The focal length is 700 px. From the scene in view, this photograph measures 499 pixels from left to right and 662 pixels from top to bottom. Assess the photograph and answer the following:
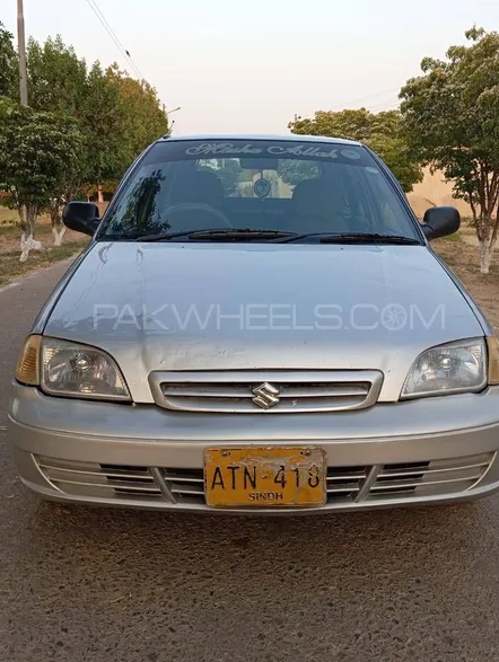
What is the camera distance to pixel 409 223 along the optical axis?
342cm

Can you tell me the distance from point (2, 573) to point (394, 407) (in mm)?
1469

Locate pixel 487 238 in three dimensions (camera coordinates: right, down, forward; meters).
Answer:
(4.41, -1.72, 12.80)

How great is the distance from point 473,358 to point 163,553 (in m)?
1.32

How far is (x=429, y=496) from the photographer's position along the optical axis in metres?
2.28

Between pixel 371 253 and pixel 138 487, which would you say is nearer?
pixel 138 487

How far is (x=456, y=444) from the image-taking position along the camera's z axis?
86.9 inches

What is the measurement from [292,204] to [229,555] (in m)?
1.73

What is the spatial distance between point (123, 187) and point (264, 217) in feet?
2.67

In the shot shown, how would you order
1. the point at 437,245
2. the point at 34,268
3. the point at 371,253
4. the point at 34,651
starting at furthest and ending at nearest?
the point at 437,245, the point at 34,268, the point at 371,253, the point at 34,651

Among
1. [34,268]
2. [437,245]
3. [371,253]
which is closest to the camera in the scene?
[371,253]

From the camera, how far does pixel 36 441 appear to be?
2.27 meters

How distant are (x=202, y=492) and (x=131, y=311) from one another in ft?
2.24

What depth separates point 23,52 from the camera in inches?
724

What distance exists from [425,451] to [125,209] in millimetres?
2028

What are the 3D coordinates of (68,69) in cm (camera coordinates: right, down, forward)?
(-575, -832, 2217)

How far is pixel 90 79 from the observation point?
22562 millimetres

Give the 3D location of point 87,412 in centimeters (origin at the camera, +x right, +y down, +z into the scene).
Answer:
(-51, 26, 224)

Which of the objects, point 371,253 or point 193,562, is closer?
point 193,562

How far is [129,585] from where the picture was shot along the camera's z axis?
2392 millimetres

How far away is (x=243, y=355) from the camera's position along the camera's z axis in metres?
2.19

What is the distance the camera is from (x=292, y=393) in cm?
218

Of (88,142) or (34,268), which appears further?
(88,142)
